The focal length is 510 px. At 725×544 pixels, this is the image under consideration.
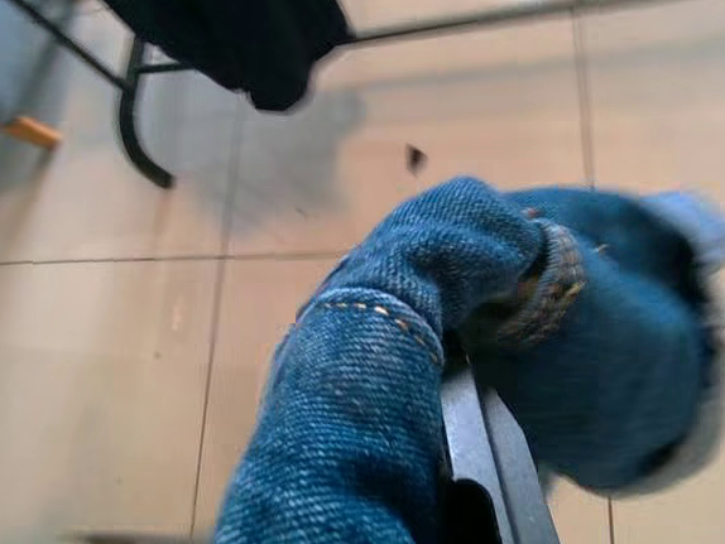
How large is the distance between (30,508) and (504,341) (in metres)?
1.017

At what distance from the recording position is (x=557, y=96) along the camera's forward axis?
73.7 centimetres

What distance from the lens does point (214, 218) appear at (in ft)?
2.856

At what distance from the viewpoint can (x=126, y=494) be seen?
818mm

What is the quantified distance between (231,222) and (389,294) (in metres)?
0.789

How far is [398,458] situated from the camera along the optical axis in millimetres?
64

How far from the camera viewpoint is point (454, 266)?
0.278 feet

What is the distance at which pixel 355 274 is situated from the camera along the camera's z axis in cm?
8.0

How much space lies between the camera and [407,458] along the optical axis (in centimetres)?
6.5

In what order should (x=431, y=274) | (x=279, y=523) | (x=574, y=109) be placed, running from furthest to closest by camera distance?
(x=574, y=109), (x=431, y=274), (x=279, y=523)

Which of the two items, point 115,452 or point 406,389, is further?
point 115,452

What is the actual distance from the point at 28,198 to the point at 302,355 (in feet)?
3.632

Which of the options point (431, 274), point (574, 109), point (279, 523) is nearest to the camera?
point (279, 523)

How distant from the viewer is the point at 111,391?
86.6 centimetres

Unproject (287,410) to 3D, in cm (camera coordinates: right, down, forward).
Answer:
(-1.0, 1.8, 6.9)

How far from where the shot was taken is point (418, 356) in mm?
71

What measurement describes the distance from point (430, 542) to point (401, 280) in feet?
0.114

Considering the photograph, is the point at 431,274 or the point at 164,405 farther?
the point at 164,405

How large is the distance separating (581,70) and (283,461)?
2.666 feet

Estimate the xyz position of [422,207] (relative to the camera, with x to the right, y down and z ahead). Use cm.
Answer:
(1.1, -1.2, 9.2)

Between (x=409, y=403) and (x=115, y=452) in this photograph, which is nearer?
(x=409, y=403)

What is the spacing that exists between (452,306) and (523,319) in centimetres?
2.4

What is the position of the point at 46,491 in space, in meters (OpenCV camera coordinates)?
(-0.525, 0.364, 0.853)
